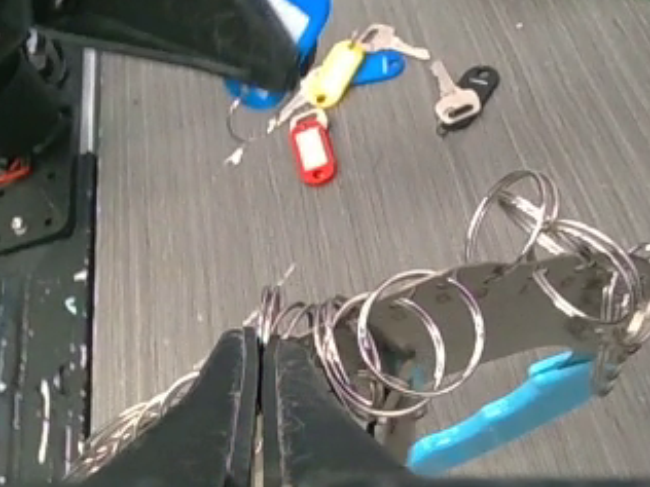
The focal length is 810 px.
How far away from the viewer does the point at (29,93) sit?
About 20.7 in.
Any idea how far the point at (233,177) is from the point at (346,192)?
Approximately 3.0 in.
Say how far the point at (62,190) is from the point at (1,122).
2.4 in
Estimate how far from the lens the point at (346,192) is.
Its depth is about 18.4 in.
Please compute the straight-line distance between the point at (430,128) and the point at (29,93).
10.4 in or so.
